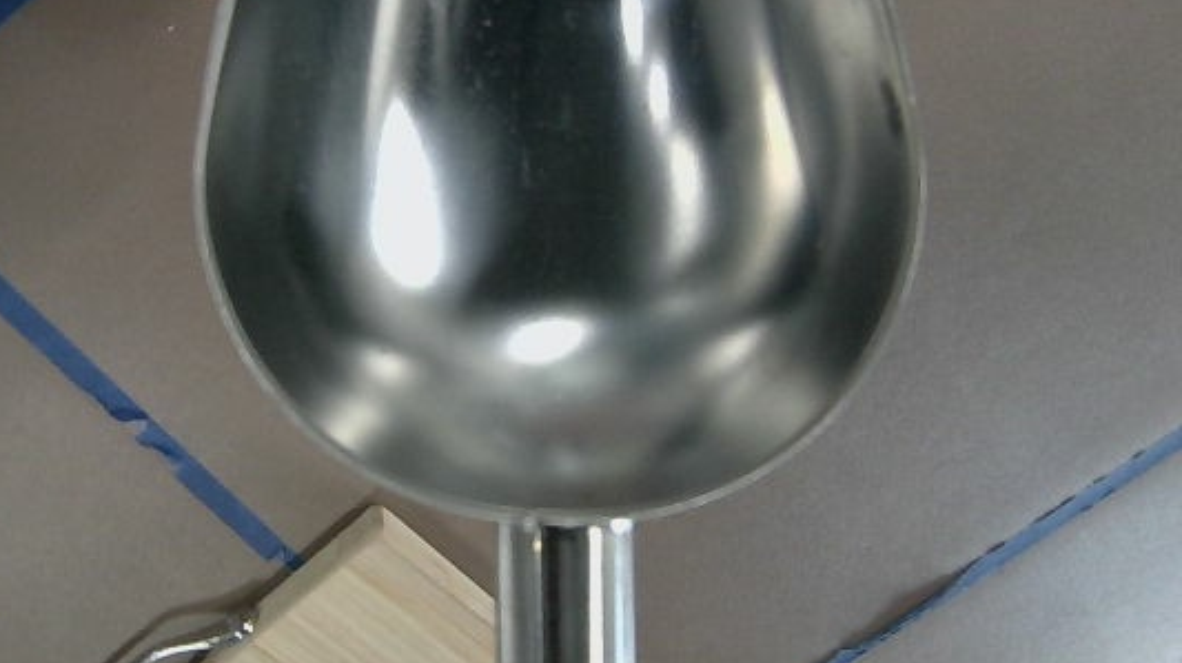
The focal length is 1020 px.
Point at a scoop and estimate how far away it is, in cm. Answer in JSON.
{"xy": [557, 171], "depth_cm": 9.2}
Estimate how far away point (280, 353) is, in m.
0.110
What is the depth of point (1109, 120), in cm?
35.6
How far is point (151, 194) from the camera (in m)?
0.321
